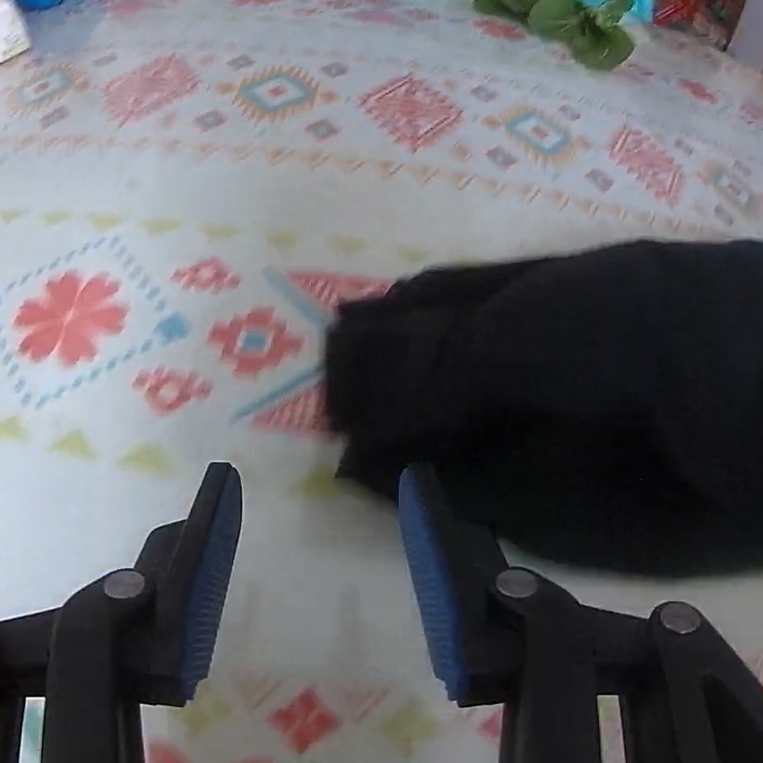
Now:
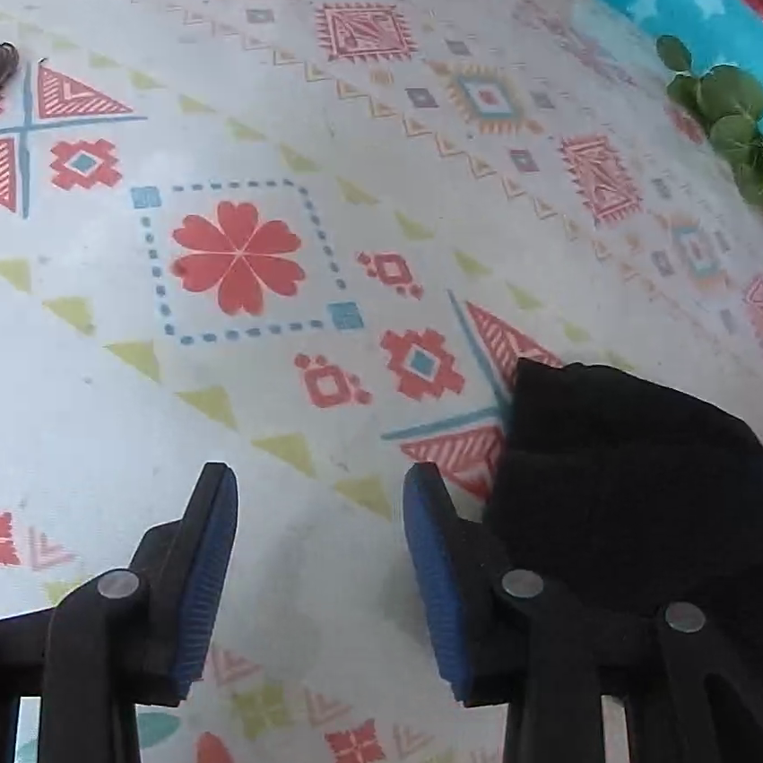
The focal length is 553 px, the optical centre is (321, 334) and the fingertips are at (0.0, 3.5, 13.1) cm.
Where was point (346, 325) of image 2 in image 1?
[174, 336]
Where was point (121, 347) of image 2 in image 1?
out of view
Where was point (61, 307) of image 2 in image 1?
out of view
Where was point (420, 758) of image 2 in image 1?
[382, 715]
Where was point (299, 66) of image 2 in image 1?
[93, 143]
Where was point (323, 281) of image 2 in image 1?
[145, 309]
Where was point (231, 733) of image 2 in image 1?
[176, 735]
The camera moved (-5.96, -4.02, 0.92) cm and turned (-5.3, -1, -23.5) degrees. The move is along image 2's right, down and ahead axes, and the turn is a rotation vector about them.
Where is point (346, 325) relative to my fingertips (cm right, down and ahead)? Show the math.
In image 1: (174, 336)
Lens distortion: small
Without the rotation = (174, 336) rotated by (5.3, 1, 23.5) degrees = (205, 229)
Disparity in x = 205 − 346 = -141 px
Pixels from centre = 205 − 321 = -116 px
Depth = (focal length × move right − pixels from centre × move ahead) ÷ disparity = (553 × (-5.96) − (-116) × 0.92) ÷ (-141) = (-3295.88 − (-106.72)) ÷ (-141) = -3189.16 ÷ (-141) = 22.6 cm
Right of the camera = (x − centre x) × depth ÷ focal length = (346 − 321) × 22.6 ÷ 553 = 1.0 cm
Down from the camera = (y − centre y) × depth ÷ focal length = (325 − 334) × 22.6 ÷ 553 = -0.4 cm
Offset = (right, down, depth) − fingertips = (1.0, -0.4, 22.6) − (0.0, 3.5, 13.1) = (1.0, -3.9, 9.5) cm
Between the fingers? no
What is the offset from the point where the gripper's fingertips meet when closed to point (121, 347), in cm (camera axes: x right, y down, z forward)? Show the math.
In image 1: out of view, so can't triangulate
Depth by eye ≈ 18.9 cm
Right of the camera ≈ -7.2 cm
Down from the camera ≈ 0.5 cm
Offset = (right, down, depth) − fingertips = (-7.2, 0.5, 18.9) − (0.0, 3.5, 13.1) = (-7.2, -3.0, 5.8) cm
Between the fingers? no
